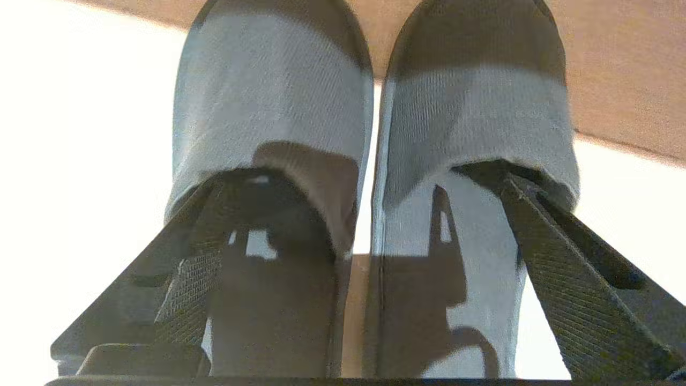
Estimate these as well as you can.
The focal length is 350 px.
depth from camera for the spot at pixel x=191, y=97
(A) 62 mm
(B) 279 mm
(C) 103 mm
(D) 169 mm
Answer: (D) 169 mm
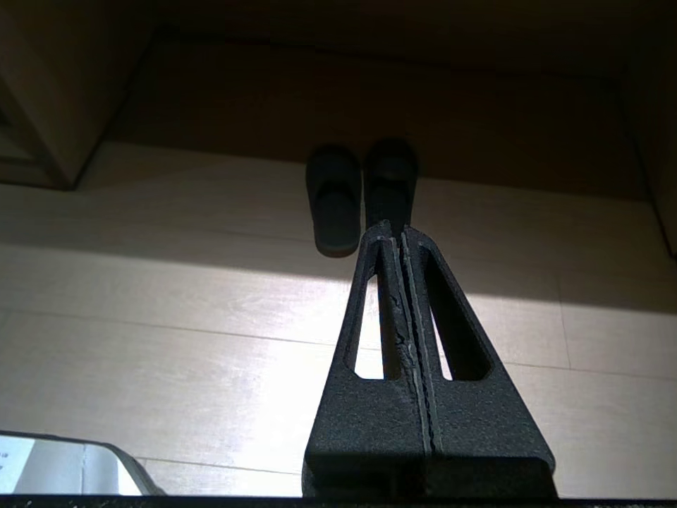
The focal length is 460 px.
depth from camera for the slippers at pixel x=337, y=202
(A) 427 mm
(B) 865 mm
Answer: (B) 865 mm
